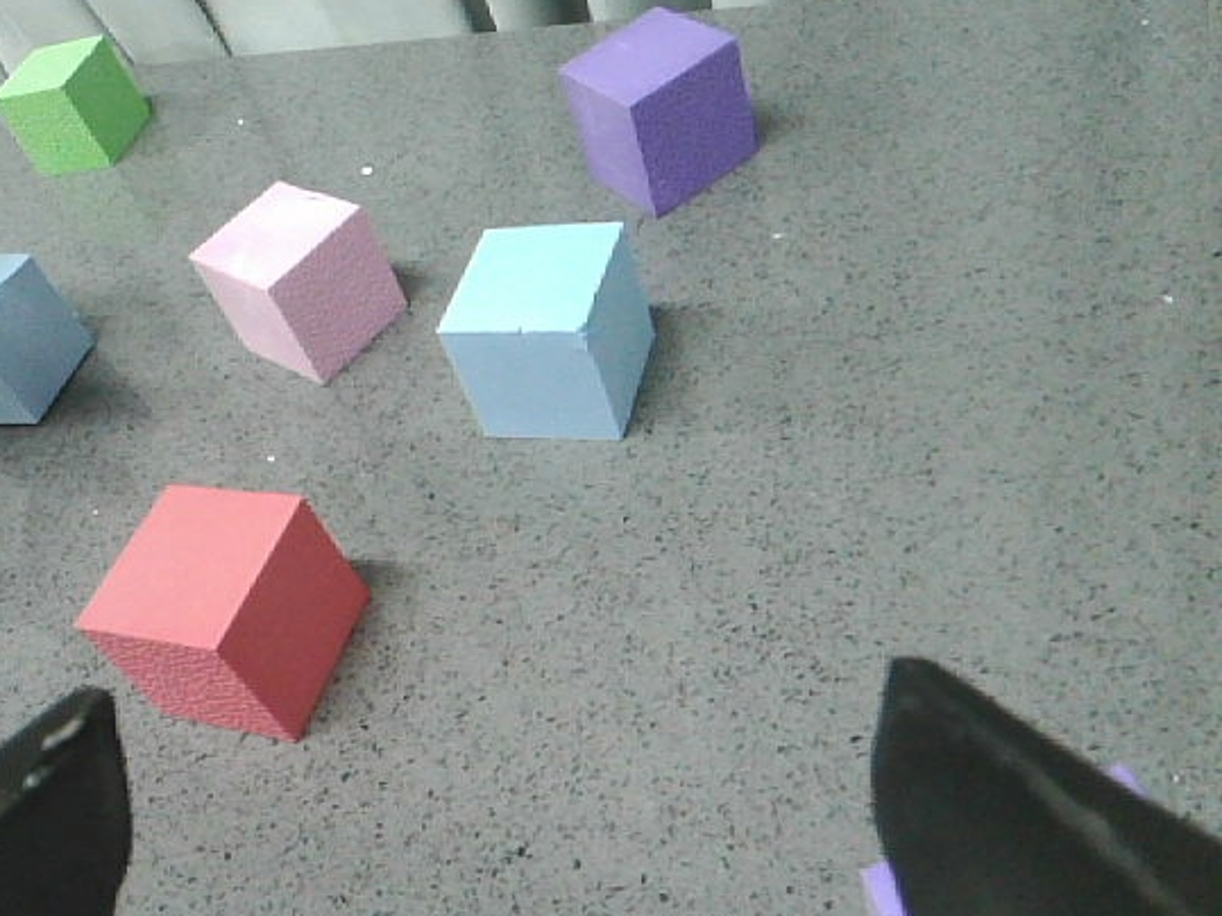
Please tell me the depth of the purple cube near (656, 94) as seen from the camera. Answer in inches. 19.0 in
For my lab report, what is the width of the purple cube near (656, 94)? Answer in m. 0.083 m
